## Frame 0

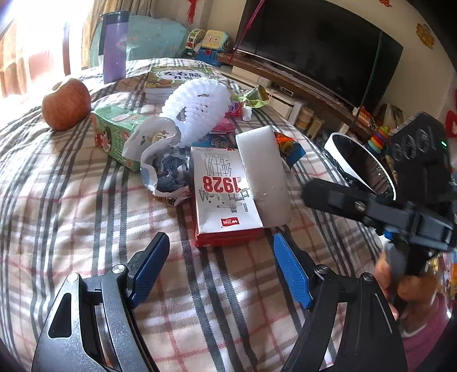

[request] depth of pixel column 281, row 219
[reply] 13.4 centimeters
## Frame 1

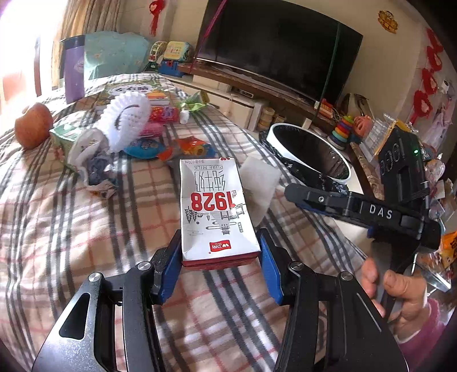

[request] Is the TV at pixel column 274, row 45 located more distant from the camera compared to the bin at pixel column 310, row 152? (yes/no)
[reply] yes
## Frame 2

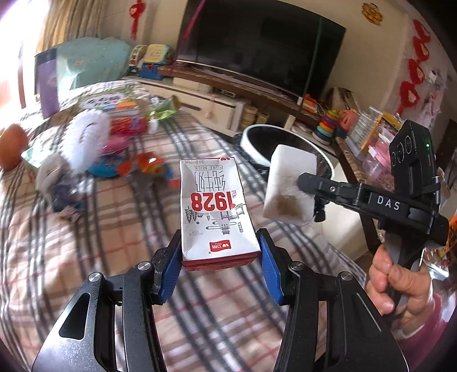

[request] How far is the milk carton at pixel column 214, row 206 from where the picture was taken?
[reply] 11.7 centimeters
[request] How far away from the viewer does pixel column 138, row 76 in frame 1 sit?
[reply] 48.5 centimeters
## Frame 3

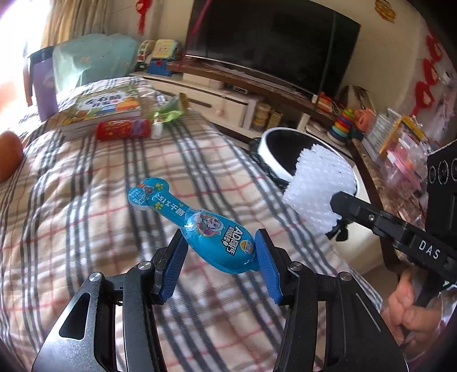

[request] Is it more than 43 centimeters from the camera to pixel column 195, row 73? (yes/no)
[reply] yes
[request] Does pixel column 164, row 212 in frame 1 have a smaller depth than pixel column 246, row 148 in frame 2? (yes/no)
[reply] yes
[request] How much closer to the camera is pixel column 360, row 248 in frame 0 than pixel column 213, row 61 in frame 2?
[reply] 95.4 centimeters
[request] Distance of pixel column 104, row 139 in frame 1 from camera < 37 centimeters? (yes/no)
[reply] yes
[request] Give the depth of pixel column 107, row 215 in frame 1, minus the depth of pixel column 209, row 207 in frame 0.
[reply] 2.5 centimeters
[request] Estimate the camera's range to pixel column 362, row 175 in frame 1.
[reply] 53.8 centimeters
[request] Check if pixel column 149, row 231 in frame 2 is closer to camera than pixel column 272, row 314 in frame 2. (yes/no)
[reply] no
